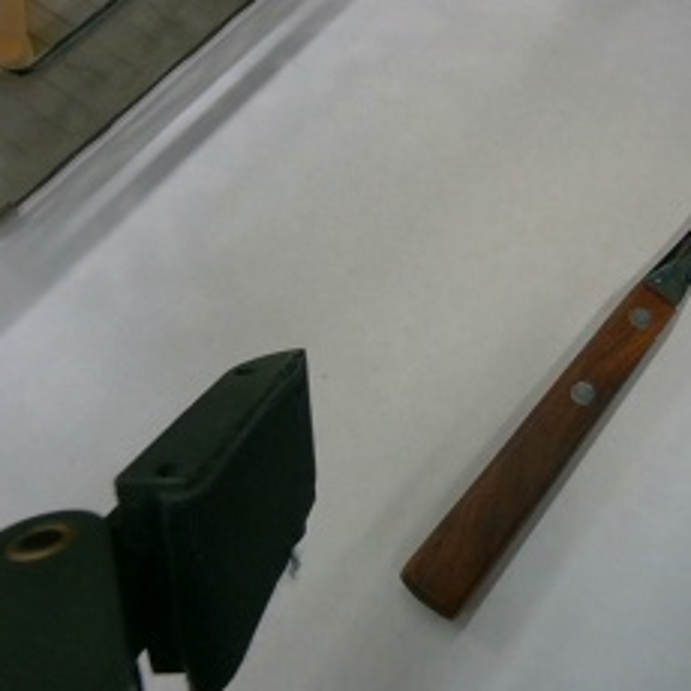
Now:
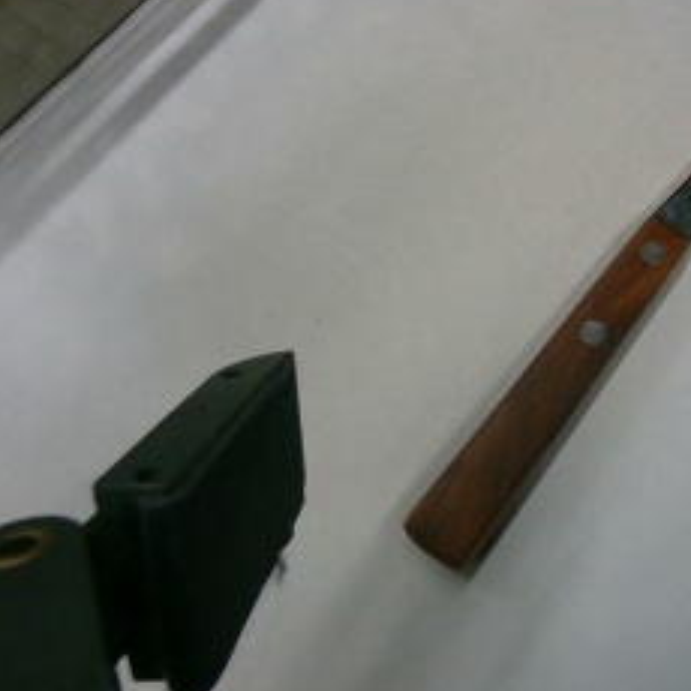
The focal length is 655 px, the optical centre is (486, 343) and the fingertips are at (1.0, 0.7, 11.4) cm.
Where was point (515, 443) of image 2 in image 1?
[508, 497]
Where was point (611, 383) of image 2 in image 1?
[599, 442]
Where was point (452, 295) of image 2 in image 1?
[451, 354]
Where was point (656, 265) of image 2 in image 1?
[643, 330]
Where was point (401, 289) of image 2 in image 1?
[402, 347]
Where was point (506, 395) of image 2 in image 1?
[500, 450]
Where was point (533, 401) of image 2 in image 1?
[525, 456]
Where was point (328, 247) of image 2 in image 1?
[335, 306]
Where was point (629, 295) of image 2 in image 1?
[618, 358]
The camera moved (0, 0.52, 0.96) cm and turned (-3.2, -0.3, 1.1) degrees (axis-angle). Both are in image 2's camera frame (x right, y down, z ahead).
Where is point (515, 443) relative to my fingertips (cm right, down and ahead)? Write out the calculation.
Same point in image 1: (508, 497)
Lens distortion: small
With the camera's turn undone = (508, 497) rotated by (3.2, 0.3, -1.1) degrees = (514, 458)
Shift in y = 458 - 443 = 15 px
Pixels from centre = 458 - 343 = 115 px
Depth = (focal length * move down - pixels from centre * move ahead) / shift = (655 * 0.52 - 115 * 0.96) / 15 = (340.6 - 110.4) / 15 = 230.2 / 15 = 15.3 cm
Right of the camera = (x - centre x) * depth / focal length = (515 - 486) * 15.3 / 655 = 0.7 cm
Down from the camera = (y - centre y) * depth / focal length = (443 - 343) * 15.3 / 655 = 2.3 cm
Offset = (right, down, depth) - fingertips = (0.7, 2.3, 15.3) - (1.0, 0.7, 11.4) = (-0.3, 1.6, 3.9) cm
Between the fingers? no
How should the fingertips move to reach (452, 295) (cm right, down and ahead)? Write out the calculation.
Same point in image 1: (451, 354)
Lens distortion: small
With the camera's turn undone = (451, 354) rotated by (3.2, 0.3, -1.1) degrees = (454, 318)
Shift in y = 318 - 295 = 23 px
Pixels from centre = 318 - 343 = -25 px
Depth = (focal length * move down - pixels from centre * move ahead) / shift = (655 * 0.52 - (-25) * 0.96) / 23 = (340.6 - (-24)) / 23 = 364.6 / 23 = 15.9 cm
Right of the camera = (x - centre x) * depth / focal length = (452 - 486) * 15.9 / 655 = -0.8 cm
Down from the camera = (y - centre y) * depth / focal length = (295 - 343) * 15.9 / 655 = -1.2 cm
Offset = (right, down, depth) - fingertips = (-0.8, -1.2, 15.9) - (1.0, 0.7, 11.4) = (-1.8, -1.9, 4.5) cm
Between the fingers? no
